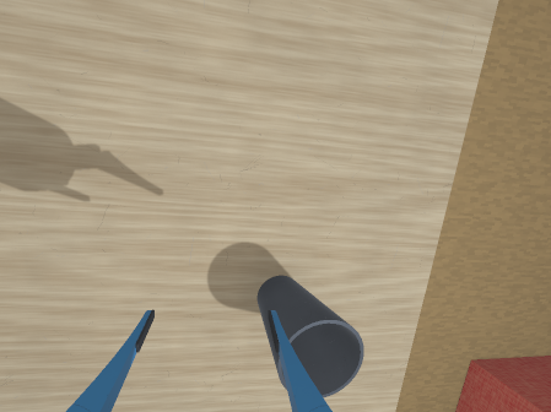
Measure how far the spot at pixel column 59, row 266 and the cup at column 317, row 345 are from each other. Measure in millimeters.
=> 257 mm.
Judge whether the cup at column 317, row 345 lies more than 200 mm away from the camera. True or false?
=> True.
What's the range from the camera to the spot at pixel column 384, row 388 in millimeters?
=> 393 mm.
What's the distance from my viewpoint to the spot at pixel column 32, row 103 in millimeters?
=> 200 mm.
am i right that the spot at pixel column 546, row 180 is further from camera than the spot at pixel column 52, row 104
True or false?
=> True.
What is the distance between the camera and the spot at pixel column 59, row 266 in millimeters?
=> 228 mm.
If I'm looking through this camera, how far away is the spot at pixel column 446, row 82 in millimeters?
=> 330 mm.
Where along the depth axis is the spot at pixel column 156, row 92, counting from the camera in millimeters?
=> 233 mm.
